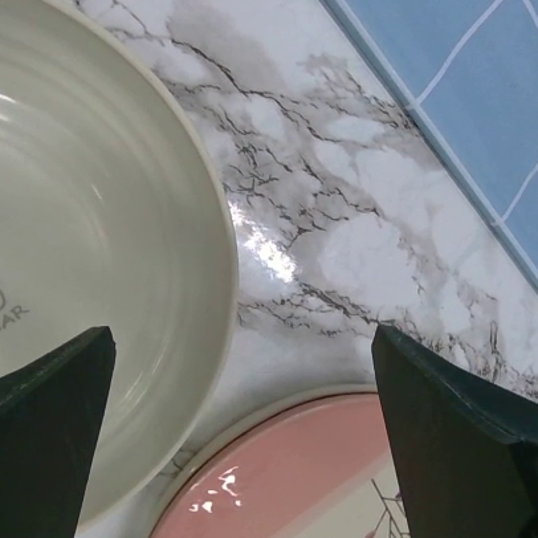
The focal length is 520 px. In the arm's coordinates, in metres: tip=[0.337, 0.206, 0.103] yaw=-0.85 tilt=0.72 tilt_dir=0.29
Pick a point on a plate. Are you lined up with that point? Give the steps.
Plate: pixel (29, 200)
Where the gripper would land if lowered straight down: (197, 292)
Gap right in the picture: about -0.056 m
Gap up in the picture: about 0.036 m
Picture right, in the arm's axes = (cos(yaw), sin(yaw)) = (cos(-0.85), sin(-0.85)) = (0.660, -0.751)
Picture up, in the arm's axes = (-sin(yaw), cos(yaw)) = (0.751, 0.660)
Move = gap right * picture right + gap up * picture up = -0.056 * (0.660, -0.751) + 0.036 * (0.751, 0.660) = (-0.010, 0.066) m
Goal = tip + move = (0.337, 0.206) + (-0.010, 0.066) = (0.327, 0.272) m
Distance to move = sqrt((-0.010)^2 + 0.066^2) = 0.067 m
Lined up (within 0.02 m)? 0.067 >= 0.02, so no
